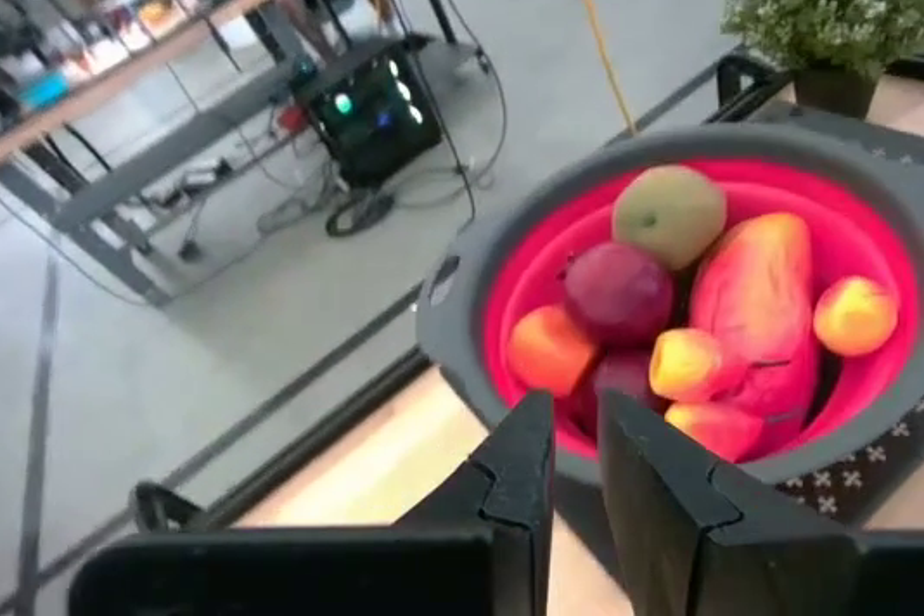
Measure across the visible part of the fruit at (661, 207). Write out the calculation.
Real size ~ 4.7 cm
Endpoints: (626, 189), (716, 237)
Size in the image = sqrt((716 - 626)**2 + (237 - 189)**2) = 102 px
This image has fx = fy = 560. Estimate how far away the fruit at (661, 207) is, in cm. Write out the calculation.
Distance from the camera = focal length * real size / size in the image = 560 * 4.7 / 102 = 25.8 cm
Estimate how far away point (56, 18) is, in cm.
181.3
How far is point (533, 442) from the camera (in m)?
0.08
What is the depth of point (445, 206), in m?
2.22
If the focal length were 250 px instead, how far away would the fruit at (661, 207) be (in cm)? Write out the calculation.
Distance from the camera = focal length * real size / size in the image = 250 * 4.7 / 102 = 11.5 cm
